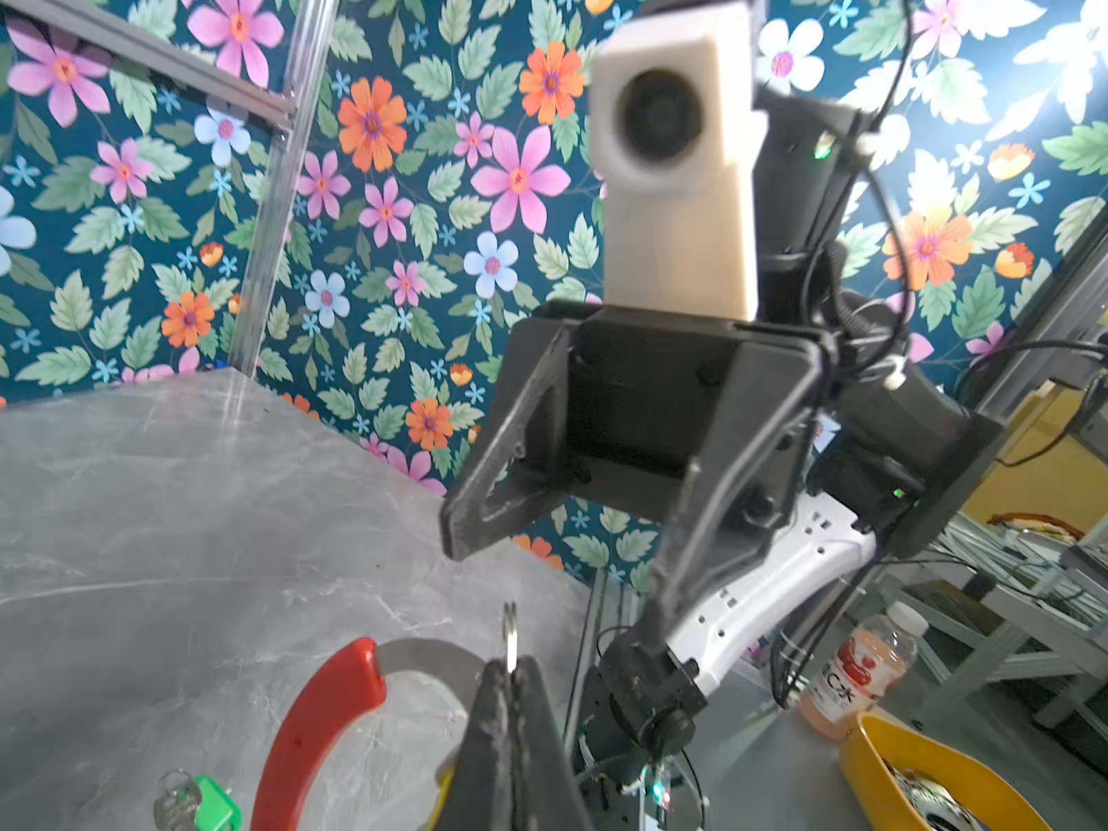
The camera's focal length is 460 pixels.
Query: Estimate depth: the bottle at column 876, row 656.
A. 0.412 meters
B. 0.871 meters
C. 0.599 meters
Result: C
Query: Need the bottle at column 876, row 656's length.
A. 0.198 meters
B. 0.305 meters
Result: A
